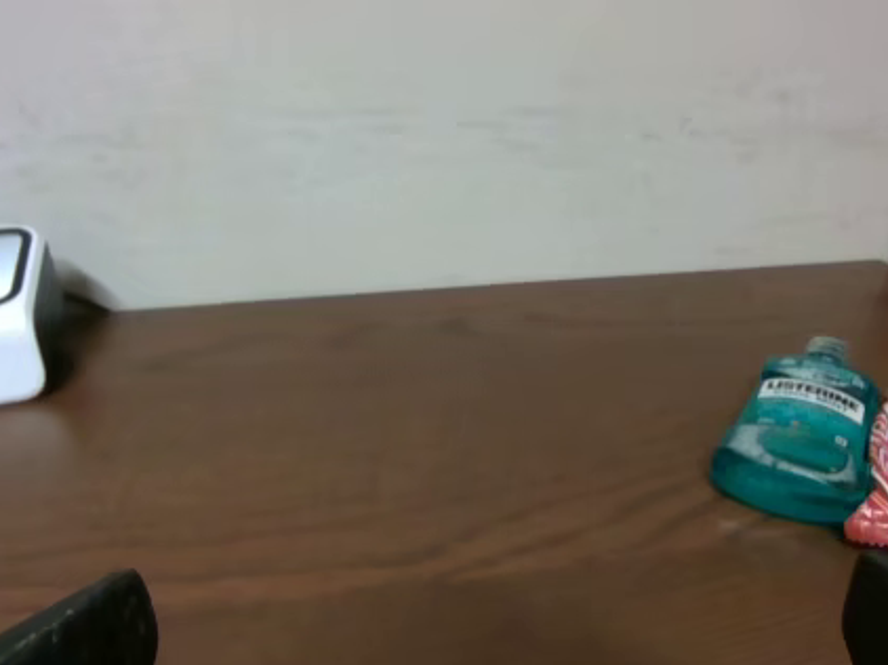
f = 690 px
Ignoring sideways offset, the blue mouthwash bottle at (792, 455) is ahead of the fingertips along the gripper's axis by 23.7 cm.
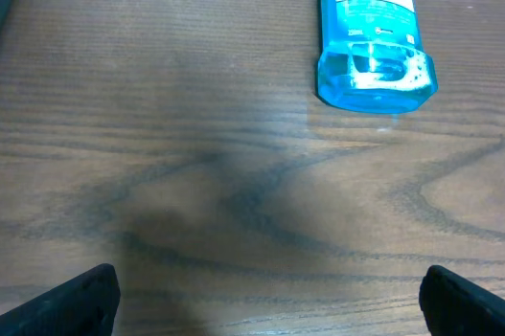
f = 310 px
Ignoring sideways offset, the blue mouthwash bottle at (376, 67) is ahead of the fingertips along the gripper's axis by 12.6 cm.
